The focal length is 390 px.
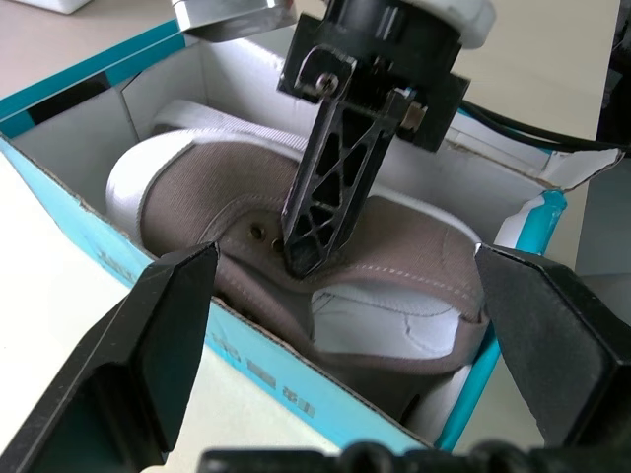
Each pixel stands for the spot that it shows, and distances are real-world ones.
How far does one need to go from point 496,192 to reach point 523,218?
0.03 m

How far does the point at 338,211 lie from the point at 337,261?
0.93 inches

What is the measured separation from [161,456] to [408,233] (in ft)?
0.39

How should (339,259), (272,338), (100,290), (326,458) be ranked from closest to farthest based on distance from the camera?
(326,458) < (272,338) < (339,259) < (100,290)

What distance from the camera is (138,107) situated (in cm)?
22.1

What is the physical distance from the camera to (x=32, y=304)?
0.21 meters

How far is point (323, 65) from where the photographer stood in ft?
0.39

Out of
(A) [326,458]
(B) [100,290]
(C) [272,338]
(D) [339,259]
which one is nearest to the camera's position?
(A) [326,458]

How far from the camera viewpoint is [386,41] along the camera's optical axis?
11.7 centimetres

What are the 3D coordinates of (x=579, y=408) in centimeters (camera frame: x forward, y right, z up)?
(6.4, 4.4, -2.8)

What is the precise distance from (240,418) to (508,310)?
14.7 centimetres

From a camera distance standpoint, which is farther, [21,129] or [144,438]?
[21,129]

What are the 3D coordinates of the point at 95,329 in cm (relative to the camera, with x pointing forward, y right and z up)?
(6.5, -3.7, -1.5)

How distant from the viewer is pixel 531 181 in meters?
0.17

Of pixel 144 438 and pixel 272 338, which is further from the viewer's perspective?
pixel 272 338

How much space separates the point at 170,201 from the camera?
14.7cm

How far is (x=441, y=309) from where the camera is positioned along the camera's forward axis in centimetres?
14.4

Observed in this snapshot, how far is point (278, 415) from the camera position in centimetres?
18.8

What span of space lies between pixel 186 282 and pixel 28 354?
0.577 feet

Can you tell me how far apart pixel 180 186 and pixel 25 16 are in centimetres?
37.4

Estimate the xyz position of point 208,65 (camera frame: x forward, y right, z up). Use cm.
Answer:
(24.4, -6.7, 11.0)

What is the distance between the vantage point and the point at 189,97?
0.811 ft
